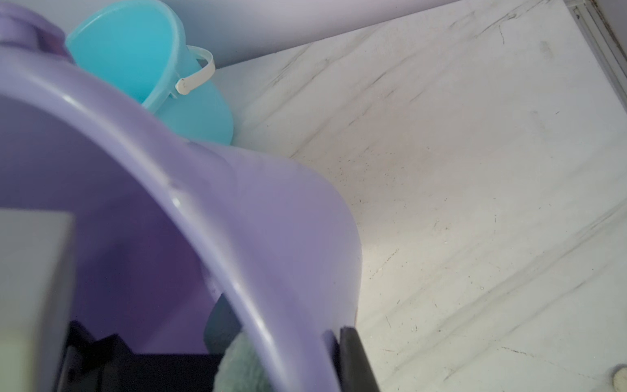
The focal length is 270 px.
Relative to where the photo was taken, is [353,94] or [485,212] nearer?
[485,212]

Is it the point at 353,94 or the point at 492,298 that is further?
the point at 353,94

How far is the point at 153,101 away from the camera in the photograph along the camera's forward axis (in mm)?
311

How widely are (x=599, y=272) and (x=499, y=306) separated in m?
0.118

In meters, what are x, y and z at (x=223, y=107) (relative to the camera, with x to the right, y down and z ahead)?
(-0.146, -0.136, 0.454)

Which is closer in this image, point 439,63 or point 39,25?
point 39,25

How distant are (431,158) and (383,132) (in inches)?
3.26

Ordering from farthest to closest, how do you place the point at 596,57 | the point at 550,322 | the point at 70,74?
1. the point at 596,57
2. the point at 550,322
3. the point at 70,74

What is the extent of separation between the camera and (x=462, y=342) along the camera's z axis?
322mm

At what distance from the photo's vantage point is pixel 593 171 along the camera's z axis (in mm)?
333

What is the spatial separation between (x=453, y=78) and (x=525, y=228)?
234 millimetres

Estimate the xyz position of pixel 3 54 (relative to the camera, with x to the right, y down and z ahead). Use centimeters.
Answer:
(-7.3, -3.1, 6.8)

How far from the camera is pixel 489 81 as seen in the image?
40.3 centimetres

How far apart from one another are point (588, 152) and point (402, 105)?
0.824 ft

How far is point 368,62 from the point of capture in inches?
18.54

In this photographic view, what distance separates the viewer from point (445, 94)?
0.416m

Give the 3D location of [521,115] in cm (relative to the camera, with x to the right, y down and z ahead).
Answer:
(30.2, -10.8, 37.6)

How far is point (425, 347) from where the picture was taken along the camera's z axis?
0.331m

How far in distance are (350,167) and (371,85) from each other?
14.2 centimetres

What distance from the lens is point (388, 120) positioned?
1.410 feet

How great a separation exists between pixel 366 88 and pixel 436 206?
0.217m

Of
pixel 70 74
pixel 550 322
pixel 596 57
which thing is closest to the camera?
pixel 70 74

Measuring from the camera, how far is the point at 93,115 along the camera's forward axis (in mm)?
64
